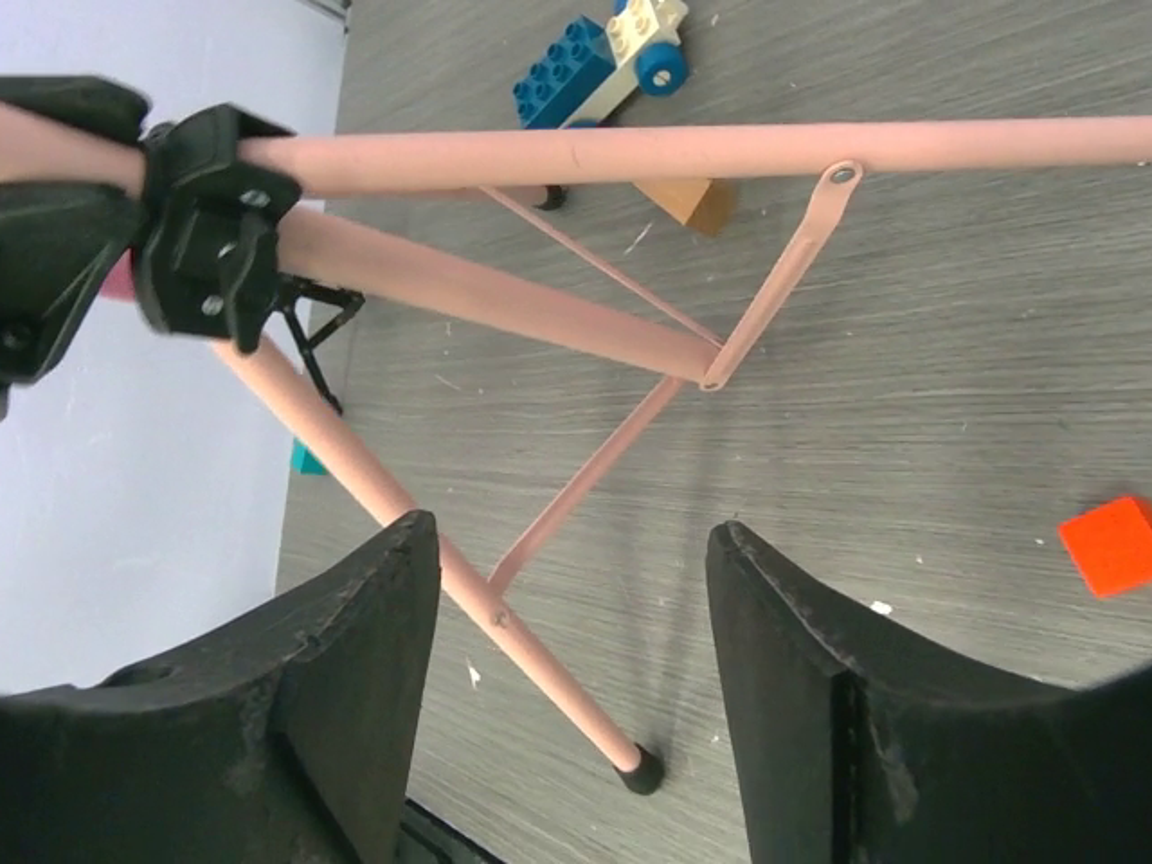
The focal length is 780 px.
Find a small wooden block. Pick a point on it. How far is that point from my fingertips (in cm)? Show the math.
Where the fingertips would meet: pixel (570, 536), depth: about 14.9 cm
Small wooden block: pixel (1118, 540), depth: about 24.2 cm
Forward = object depth - fingertip depth = 24.2 - 14.9 = 9.3 cm
Right of the fingertips: about 17.0 cm
Down from the fingertips: about 1.3 cm
Total distance = sqrt(forward^2 + right^2 + down^2) = sqrt(9.3^2 + 17.0^2 + 1.3^2) = 19.4 cm
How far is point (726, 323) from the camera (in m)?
0.393
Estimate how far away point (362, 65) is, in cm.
73.1
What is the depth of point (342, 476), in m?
0.242
